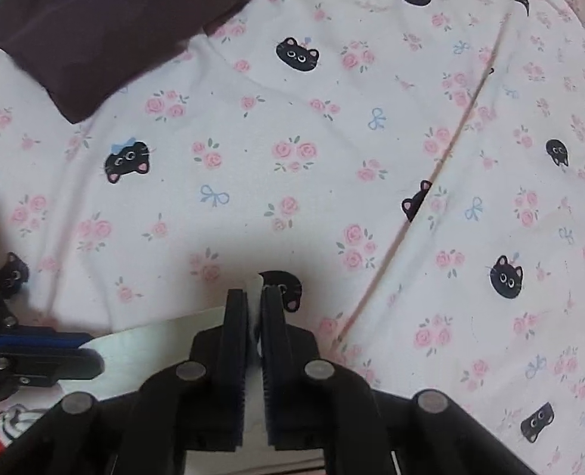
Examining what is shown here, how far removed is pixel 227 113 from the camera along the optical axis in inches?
9.10

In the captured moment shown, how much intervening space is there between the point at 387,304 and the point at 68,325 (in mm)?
198

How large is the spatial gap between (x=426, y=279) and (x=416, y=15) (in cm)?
22.3

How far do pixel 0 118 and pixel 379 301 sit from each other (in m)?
0.305

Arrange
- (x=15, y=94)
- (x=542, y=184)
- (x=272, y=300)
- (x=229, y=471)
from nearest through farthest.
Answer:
(x=272, y=300), (x=229, y=471), (x=15, y=94), (x=542, y=184)

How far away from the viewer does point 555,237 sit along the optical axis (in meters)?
0.239

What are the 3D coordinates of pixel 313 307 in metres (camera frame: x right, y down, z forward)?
(0.013, 0.042, 0.216)

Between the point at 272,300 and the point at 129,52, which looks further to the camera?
the point at 129,52

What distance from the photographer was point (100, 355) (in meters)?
0.155

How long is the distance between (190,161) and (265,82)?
7.8 centimetres

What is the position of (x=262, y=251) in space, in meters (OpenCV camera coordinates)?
(-0.018, 0.009, 0.219)

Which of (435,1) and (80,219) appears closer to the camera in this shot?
(80,219)

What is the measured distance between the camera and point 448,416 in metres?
0.068

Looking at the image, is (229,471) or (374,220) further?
(374,220)

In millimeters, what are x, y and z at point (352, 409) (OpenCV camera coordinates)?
(14, 37, 73)

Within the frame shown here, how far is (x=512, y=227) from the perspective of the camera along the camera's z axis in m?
0.237

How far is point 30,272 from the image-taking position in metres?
0.191

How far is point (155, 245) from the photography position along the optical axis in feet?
0.687

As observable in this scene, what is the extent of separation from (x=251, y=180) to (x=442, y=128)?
146mm

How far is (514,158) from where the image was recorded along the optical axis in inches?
9.78

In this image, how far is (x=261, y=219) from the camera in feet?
0.729

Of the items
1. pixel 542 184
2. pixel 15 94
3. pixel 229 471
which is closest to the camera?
pixel 229 471

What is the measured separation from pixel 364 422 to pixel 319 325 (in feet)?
0.481
